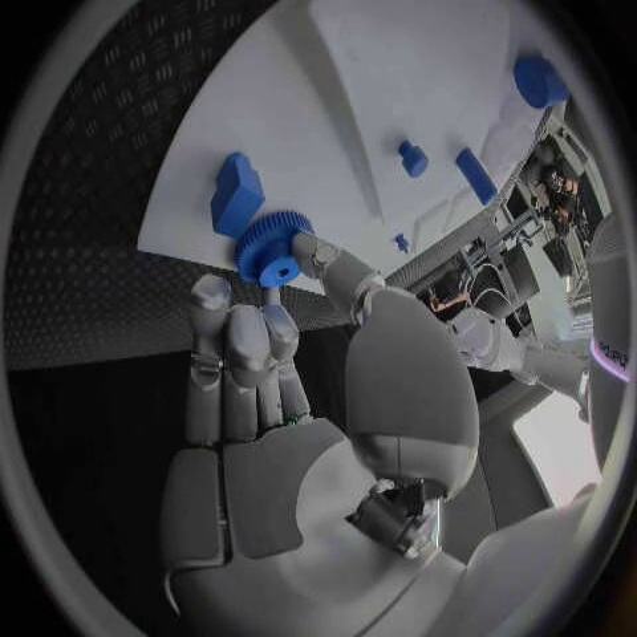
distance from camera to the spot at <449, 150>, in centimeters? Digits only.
8.5

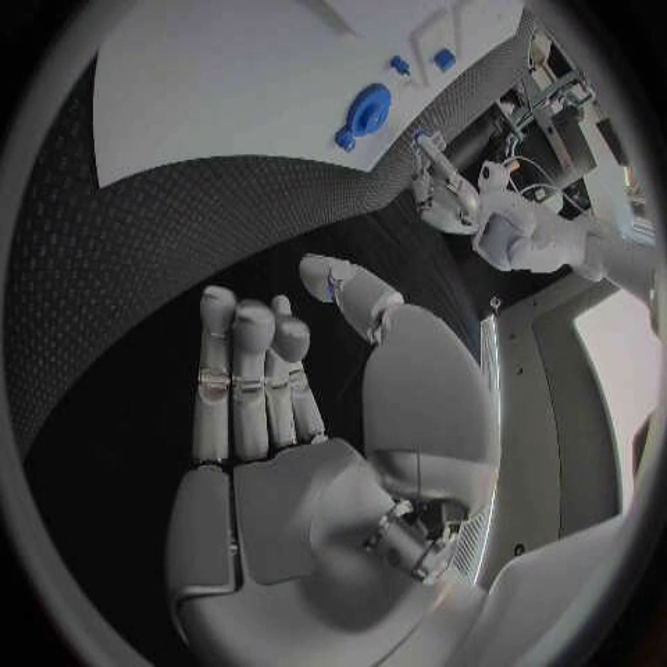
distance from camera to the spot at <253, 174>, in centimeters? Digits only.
15.7

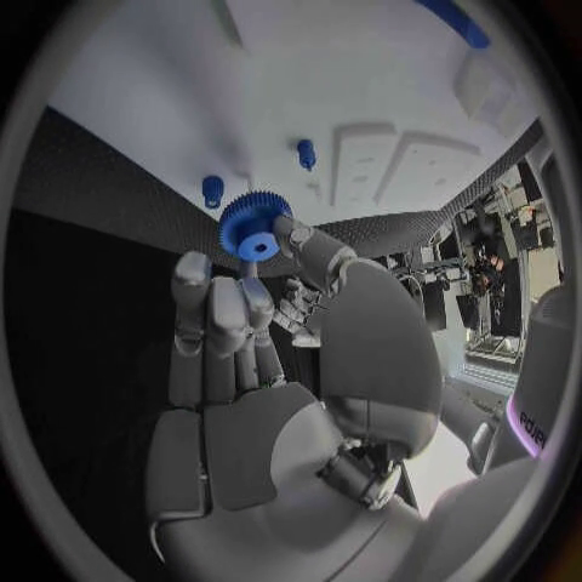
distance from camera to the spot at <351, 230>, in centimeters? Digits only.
31.2

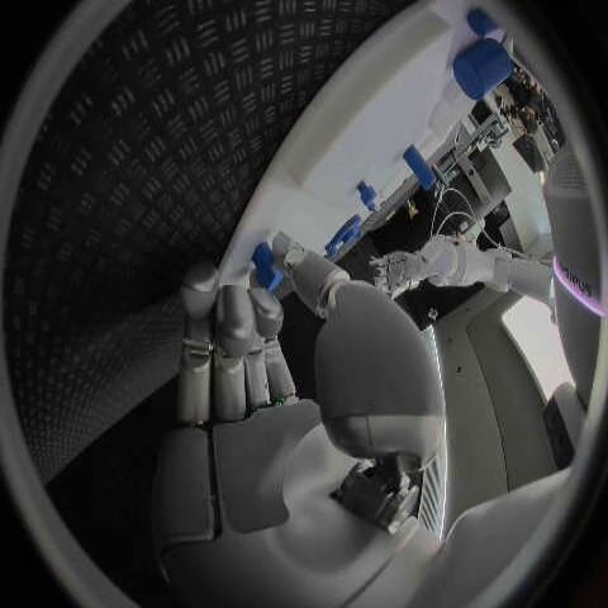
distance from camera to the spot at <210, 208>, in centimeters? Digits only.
7.0

